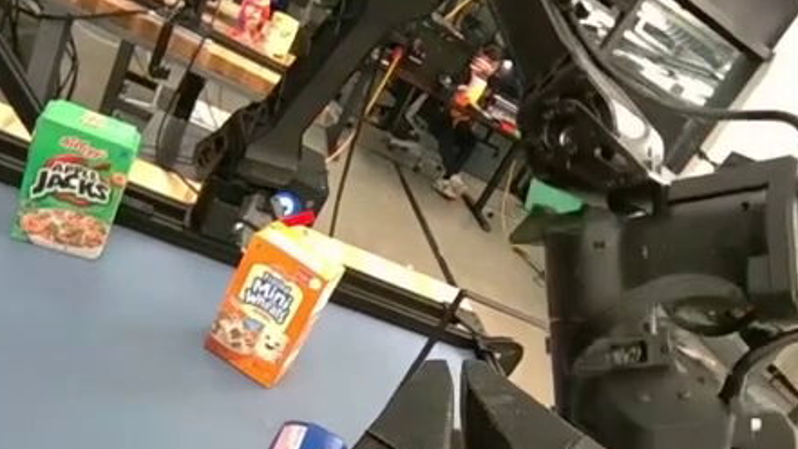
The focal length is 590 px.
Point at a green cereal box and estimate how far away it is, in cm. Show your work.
Location: (85, 143)
Opposite edges: (50, 248), (96, 112)
Size in pixels = sqrt((96 - 50)**2 + (248 - 112)**2) = 144 px
Real size ~ 13.0 cm
Depth = focal length * real size / size in pixels = 590 * 13.0 / 144 = 53.3 cm
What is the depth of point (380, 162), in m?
4.516
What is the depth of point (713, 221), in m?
0.270
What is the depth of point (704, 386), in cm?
26.8
